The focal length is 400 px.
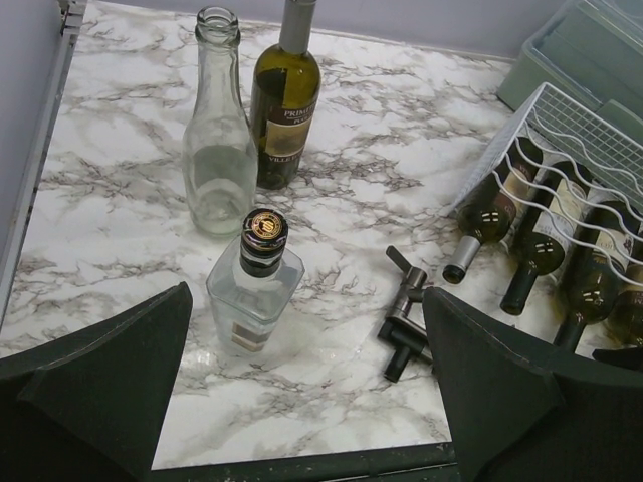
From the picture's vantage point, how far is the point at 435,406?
0.50 m

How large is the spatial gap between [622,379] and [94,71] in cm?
72.4

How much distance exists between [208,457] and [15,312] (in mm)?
272

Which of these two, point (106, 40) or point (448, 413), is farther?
point (106, 40)

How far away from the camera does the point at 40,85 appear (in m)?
0.58

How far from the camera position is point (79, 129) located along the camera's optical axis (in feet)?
1.80

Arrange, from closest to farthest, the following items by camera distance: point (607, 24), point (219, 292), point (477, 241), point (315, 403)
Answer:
point (219, 292) → point (315, 403) → point (477, 241) → point (607, 24)

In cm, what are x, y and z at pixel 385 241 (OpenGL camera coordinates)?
(8.9, 0.7, -58.4)

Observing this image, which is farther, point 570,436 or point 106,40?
point 106,40

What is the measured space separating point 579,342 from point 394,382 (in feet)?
1.02

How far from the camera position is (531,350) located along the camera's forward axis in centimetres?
8.5

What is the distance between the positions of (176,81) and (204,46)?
1.259 ft

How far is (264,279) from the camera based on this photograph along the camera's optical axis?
285 mm

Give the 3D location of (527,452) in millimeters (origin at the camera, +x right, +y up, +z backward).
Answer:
(39, -40, -75)

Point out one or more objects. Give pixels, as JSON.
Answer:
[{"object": "small clear bottle", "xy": [256, 296]}]

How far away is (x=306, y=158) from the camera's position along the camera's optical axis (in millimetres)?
615

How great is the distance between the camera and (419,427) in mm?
486

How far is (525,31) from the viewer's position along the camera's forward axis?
801 mm
